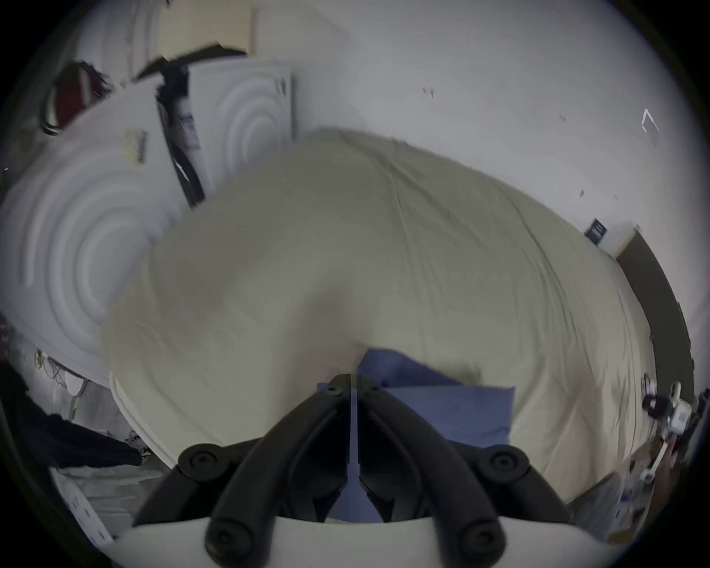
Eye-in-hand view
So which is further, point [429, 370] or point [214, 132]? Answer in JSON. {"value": "point [214, 132]"}
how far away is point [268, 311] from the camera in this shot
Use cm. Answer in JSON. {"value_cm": 26.3}
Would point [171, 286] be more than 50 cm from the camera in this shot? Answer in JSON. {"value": false}
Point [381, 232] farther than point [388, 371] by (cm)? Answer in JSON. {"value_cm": 14.7}
